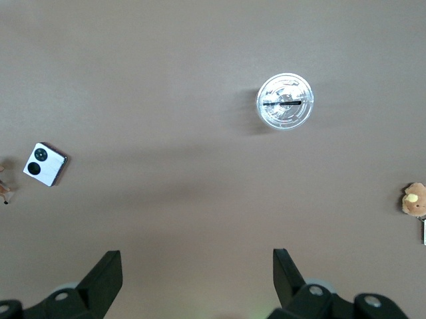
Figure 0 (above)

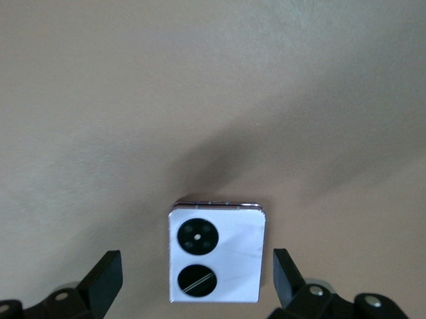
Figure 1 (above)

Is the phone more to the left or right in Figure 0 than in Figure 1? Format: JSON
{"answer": "left"}

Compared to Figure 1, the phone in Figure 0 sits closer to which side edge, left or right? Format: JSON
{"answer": "left"}

